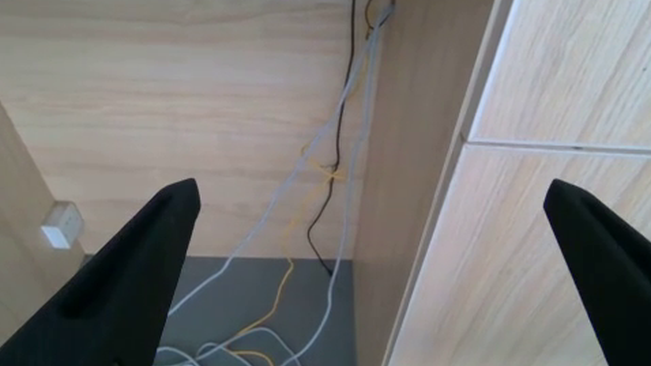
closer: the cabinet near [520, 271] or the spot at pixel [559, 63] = spot at pixel [559, 63]
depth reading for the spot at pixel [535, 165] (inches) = 13.7
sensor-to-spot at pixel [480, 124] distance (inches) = 12.7
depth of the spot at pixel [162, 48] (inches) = 35.7
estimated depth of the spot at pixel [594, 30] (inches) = 10.5
